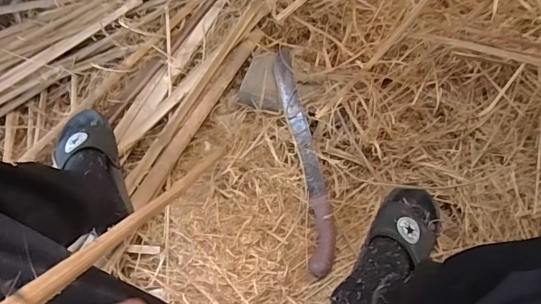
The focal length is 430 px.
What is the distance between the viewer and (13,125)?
0.843 metres

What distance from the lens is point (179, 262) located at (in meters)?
0.740

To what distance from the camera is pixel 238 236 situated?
0.738 m

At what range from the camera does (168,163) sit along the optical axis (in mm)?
777

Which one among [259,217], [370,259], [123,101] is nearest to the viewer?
[370,259]

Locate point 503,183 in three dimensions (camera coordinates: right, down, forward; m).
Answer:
(0.384, 0.052, 0.712)

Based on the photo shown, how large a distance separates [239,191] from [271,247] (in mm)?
111

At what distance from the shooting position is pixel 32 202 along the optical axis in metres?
0.432

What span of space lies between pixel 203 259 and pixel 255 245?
9.3cm

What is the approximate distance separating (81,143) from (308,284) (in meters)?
0.444

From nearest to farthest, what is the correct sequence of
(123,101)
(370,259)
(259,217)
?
(370,259)
(259,217)
(123,101)

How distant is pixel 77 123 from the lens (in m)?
0.777

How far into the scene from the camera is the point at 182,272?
0.733 meters

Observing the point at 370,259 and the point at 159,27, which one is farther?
the point at 159,27

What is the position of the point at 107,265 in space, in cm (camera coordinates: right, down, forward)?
(-26.6, 18.5, 70.6)

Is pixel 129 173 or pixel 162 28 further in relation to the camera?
pixel 162 28

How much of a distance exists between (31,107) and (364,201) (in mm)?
665

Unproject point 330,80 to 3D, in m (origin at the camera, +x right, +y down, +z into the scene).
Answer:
(0.109, -0.130, 0.788)

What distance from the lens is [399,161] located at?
77.1 centimetres

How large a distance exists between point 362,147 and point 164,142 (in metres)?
0.363

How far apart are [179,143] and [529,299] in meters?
0.591

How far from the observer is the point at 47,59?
849 mm
